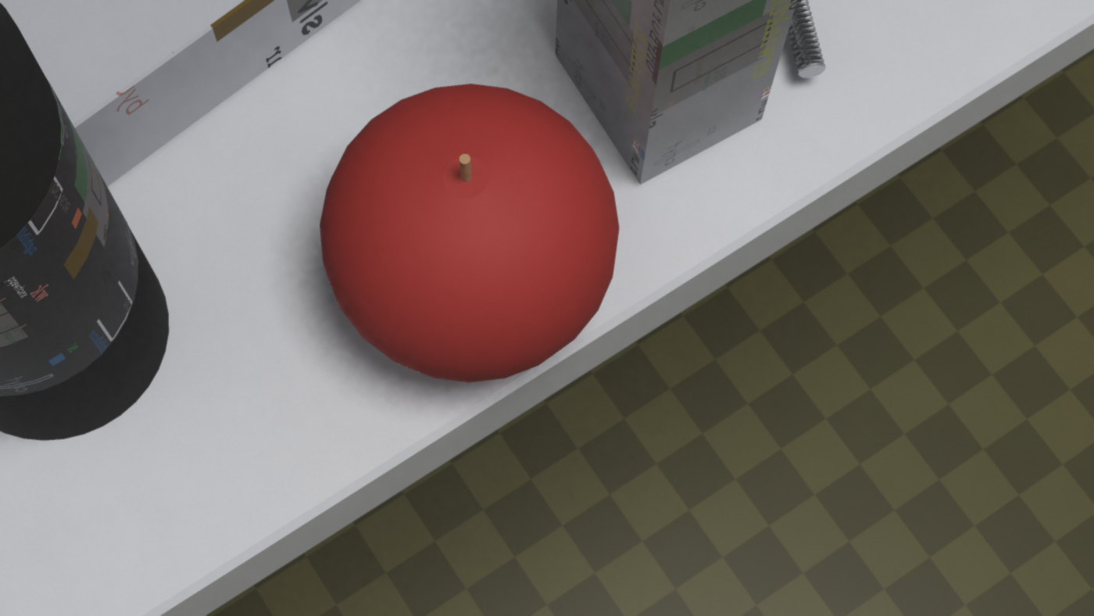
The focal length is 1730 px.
Of point x=502, y=81 and point x=1000, y=179, the lower depth value goes to point x=502, y=81.
From the viewpoint of this photo, point x=7, y=375 is 398 millimetres away.
Point x=656, y=104 lies at roughly 430 millimetres from the camera.
Point x=621, y=50 lies at roughly 430 millimetres from the camera.
The distance from point x=502, y=81 to point x=113, y=377 is 137 millimetres.
The distance between the lens and point x=753, y=52 is 435 millimetres.
In the real scene, point x=1000, y=179 and point x=753, y=52 are separated by 754 millimetres, point to point.
The camera sees point x=113, y=377 at a depth of 431 millimetres.
